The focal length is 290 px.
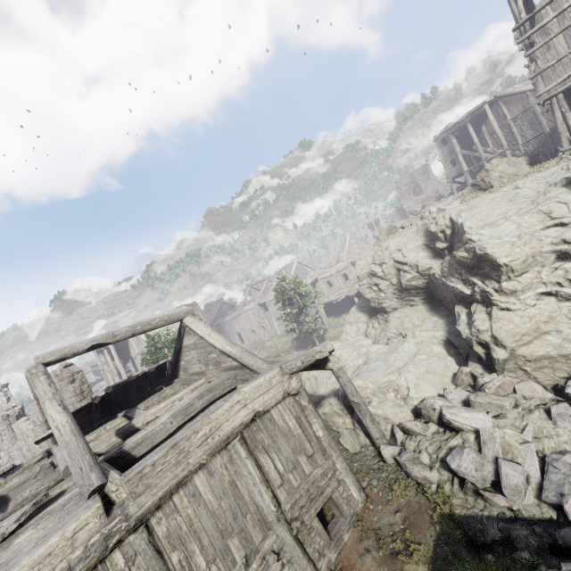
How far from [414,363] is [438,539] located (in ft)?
20.1

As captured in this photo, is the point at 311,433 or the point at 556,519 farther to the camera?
the point at 311,433

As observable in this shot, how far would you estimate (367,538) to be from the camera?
24.8ft

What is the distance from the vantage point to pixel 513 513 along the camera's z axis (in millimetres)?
6242

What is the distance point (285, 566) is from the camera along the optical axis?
21.6 ft

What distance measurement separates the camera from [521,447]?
6984mm

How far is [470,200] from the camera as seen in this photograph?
13945 mm

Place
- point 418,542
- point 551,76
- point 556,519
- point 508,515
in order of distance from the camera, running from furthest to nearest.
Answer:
point 551,76 > point 418,542 > point 508,515 > point 556,519

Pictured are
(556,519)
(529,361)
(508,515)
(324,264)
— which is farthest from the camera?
(324,264)

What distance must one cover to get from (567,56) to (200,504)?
21971 mm

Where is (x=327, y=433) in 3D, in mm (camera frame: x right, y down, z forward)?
(1252, 4364, 8438)

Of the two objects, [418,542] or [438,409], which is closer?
[418,542]

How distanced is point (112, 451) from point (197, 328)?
14.6 feet

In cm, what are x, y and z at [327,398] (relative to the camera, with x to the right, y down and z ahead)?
(203, 540, 1366)

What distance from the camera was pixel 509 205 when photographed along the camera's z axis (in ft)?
33.5

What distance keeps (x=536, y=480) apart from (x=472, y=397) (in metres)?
2.31

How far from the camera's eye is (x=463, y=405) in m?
9.04

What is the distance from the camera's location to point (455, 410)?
8.52 metres

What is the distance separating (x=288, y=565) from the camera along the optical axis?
6.63 meters

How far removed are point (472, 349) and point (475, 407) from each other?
9.99 feet

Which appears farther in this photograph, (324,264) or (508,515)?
(324,264)

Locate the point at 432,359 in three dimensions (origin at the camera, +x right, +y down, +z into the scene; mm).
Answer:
(6149, 3084, 11961)

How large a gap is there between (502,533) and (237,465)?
593 centimetres
